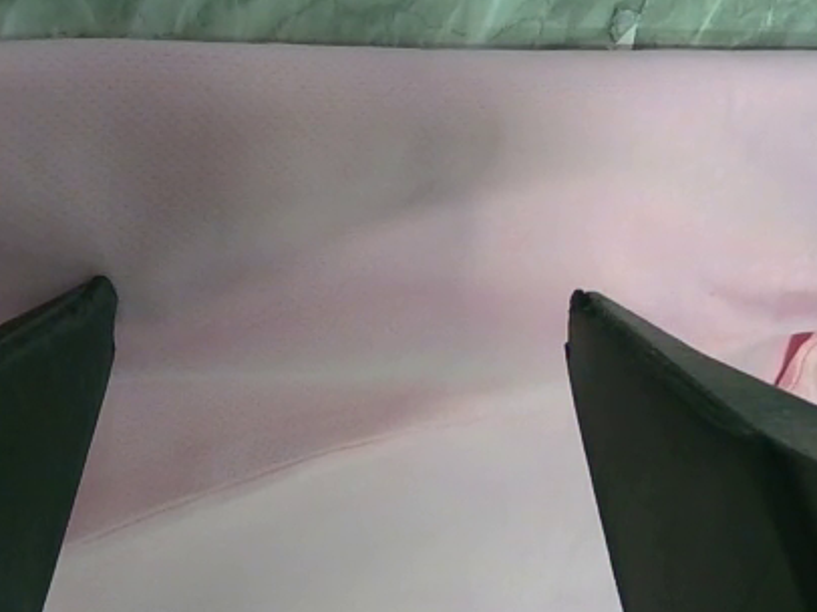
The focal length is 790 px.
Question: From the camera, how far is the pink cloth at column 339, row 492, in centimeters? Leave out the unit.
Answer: 20.9

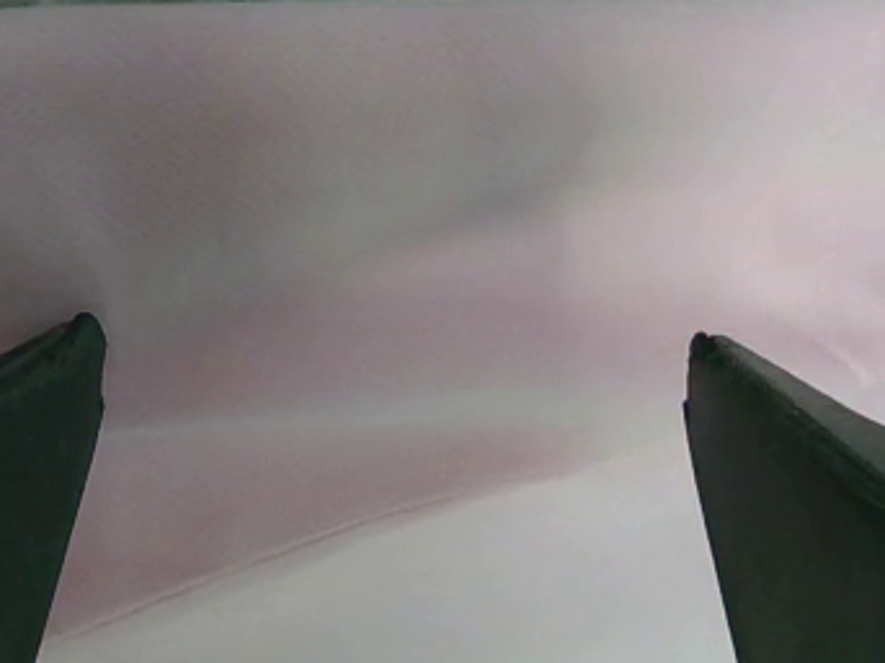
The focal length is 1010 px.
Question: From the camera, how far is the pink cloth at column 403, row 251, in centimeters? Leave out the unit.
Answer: 17.8

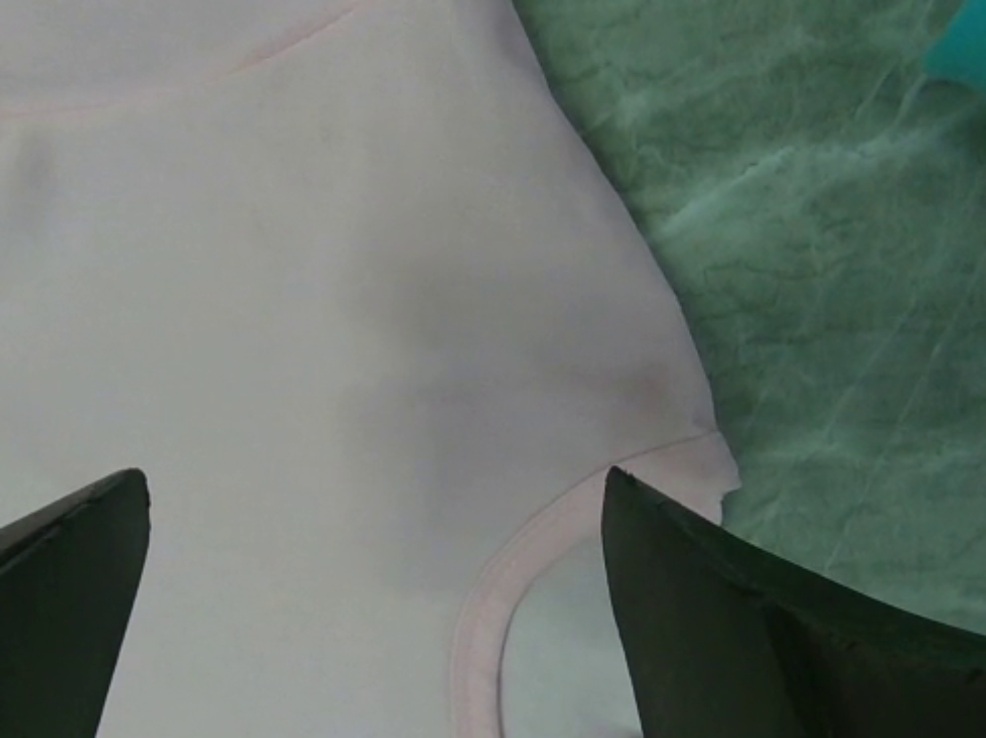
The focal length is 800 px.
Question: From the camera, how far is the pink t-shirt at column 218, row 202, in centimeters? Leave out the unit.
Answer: 20.9

